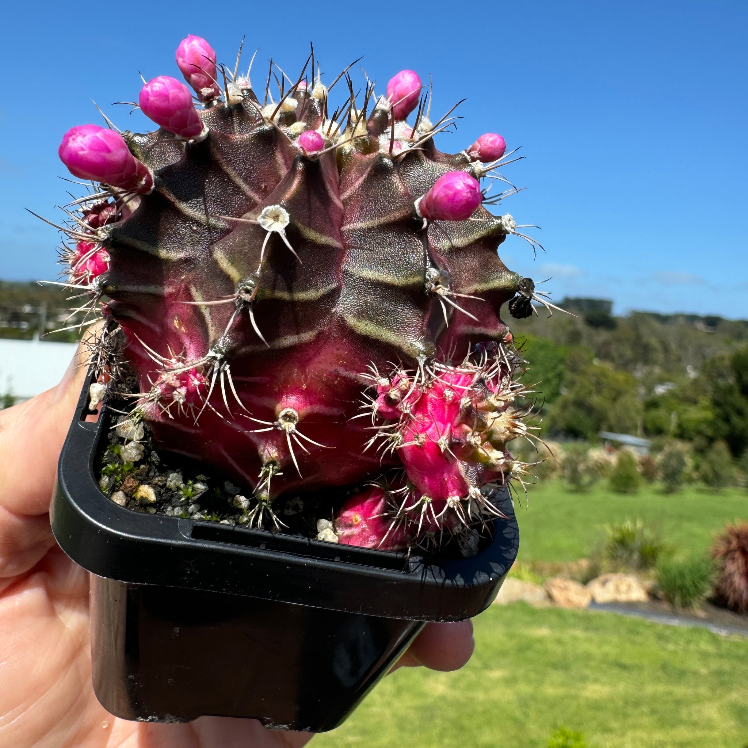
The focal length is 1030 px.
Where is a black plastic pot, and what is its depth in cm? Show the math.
Pixel: (246, 606)
Endpoints: (59, 543), (485, 606)
Apparent span = sqrt((485 - 59)**2 + (606 - 543)**2) = 431 px
Physical span ~ 7.2 cm
Depth = focal length * physical span / apparent span = 1030 * 7.2 / 431 = 17.2 cm
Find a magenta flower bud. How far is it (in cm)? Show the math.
Pixel: (103, 159)
Endpoints: (63, 137), (152, 184)
Apparent span = sqrt((152 - 63)**2 + (184 - 137)**2) = 101 px
Physical span ~ 1.4 cm
Depth = focal length * physical span / apparent span = 1030 * 1.4 / 101 = 14.3 cm
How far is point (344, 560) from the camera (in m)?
0.165
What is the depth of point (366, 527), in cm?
17.3
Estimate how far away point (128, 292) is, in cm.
15.6
